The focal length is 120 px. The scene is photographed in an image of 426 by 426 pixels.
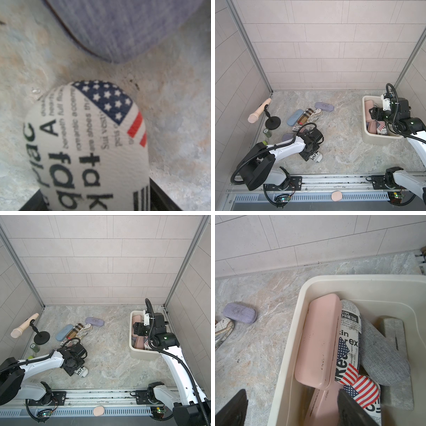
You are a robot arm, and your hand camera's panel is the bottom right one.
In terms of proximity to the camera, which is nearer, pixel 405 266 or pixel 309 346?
pixel 309 346

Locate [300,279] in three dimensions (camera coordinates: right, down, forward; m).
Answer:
(-0.088, -0.162, 0.504)

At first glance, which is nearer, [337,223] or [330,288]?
[330,288]

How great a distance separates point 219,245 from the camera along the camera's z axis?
408mm

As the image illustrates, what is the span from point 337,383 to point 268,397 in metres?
0.214

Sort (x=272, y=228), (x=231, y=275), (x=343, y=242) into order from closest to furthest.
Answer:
1. (x=272, y=228)
2. (x=343, y=242)
3. (x=231, y=275)

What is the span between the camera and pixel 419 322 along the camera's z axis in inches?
10.32

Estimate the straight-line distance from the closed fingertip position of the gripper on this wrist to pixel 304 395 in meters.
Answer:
0.251

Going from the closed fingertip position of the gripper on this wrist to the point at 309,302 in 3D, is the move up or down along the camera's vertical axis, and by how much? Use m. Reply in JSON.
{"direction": "up", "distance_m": 0.092}

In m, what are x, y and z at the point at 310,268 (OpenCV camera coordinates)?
(-0.050, -0.206, 0.523)

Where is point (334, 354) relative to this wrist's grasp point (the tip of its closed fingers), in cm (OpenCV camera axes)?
(4.4, -0.2, 11.7)

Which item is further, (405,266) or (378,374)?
(405,266)

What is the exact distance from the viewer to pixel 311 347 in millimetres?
213

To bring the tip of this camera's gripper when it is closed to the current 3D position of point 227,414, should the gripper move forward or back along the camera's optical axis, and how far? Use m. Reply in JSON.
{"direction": "back", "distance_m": 0.036}

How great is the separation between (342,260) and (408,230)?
0.197 metres

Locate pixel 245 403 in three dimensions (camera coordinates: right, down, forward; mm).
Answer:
(-55, 57, 74)

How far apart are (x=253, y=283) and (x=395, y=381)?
57.9 centimetres

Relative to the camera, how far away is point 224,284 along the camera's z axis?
0.518 meters

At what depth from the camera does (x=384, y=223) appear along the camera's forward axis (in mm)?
459

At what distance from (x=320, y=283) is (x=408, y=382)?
0.230 meters

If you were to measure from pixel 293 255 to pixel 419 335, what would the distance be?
0.464m

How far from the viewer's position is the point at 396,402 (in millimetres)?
235

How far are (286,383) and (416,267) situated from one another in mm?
528

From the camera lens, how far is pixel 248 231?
1.285ft

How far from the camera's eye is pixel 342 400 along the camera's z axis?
0.088 meters

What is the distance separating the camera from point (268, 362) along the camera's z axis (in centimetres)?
35.7

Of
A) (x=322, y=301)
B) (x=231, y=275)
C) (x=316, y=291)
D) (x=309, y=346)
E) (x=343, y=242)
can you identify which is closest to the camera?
(x=309, y=346)
